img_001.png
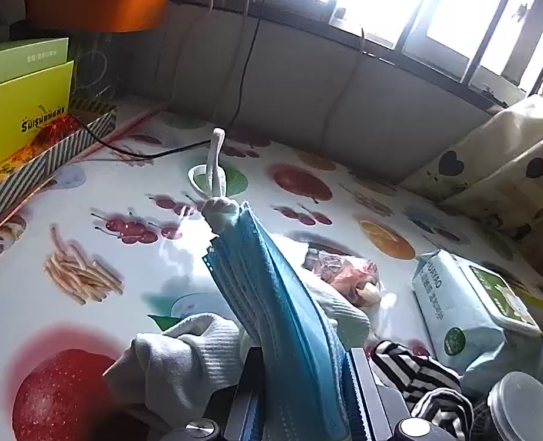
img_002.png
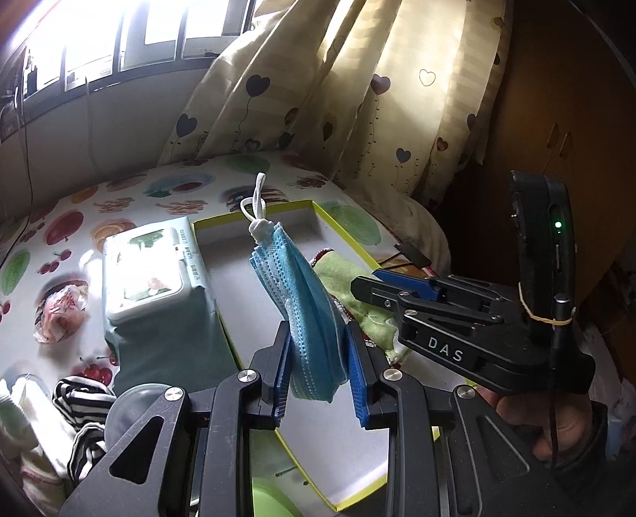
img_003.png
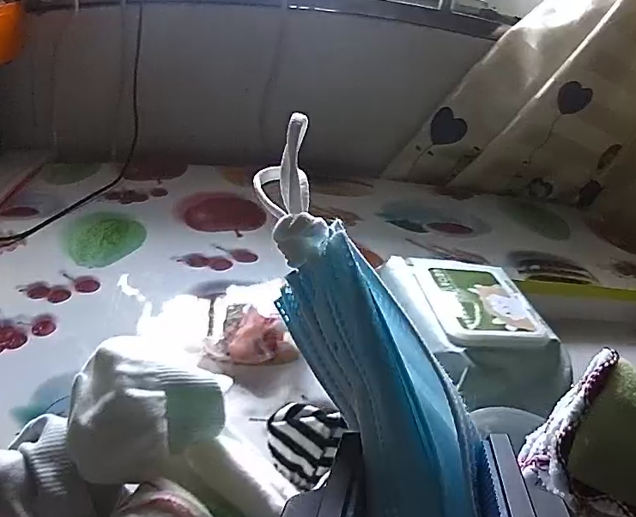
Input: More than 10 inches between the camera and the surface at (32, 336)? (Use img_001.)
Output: No
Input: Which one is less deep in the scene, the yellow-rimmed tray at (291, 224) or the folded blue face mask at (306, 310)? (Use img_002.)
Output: Going with the folded blue face mask.
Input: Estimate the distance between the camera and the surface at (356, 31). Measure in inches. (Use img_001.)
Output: 22.6 inches from the camera.
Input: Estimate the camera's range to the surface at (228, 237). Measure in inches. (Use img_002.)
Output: Depth: 10.5 inches.
